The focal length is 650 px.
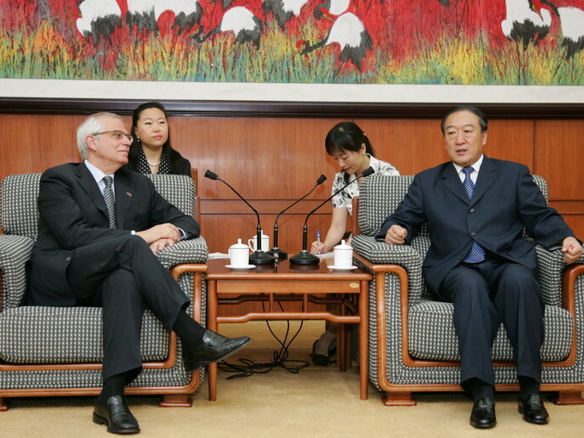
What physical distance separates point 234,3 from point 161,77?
2.19 feet

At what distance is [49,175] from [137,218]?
38 centimetres

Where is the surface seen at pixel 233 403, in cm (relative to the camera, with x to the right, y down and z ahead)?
(-22, 70, 247)

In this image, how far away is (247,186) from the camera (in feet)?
14.1

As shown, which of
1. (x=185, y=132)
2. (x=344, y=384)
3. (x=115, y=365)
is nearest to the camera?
(x=115, y=365)

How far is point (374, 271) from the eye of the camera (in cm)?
243

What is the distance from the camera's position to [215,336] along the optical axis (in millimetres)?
2331

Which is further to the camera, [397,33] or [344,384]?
[397,33]

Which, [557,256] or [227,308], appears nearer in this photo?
[557,256]

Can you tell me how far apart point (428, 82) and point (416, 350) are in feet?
7.76

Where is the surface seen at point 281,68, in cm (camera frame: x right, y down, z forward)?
(-7, -98, 422)

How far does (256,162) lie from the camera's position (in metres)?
4.29

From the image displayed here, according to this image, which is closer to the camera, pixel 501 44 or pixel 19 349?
pixel 19 349

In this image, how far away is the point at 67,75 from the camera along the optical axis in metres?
4.12

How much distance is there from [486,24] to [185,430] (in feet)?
10.9

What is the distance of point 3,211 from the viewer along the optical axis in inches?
109

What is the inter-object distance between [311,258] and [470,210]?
2.22ft

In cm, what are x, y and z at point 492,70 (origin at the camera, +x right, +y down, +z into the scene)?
(133, -98, 429)

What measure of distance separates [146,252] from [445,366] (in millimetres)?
1175

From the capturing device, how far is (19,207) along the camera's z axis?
2.76 m

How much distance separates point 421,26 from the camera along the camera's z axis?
14.0 feet

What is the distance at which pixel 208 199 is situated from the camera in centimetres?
429

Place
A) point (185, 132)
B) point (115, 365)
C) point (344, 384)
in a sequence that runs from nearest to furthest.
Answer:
point (115, 365) < point (344, 384) < point (185, 132)
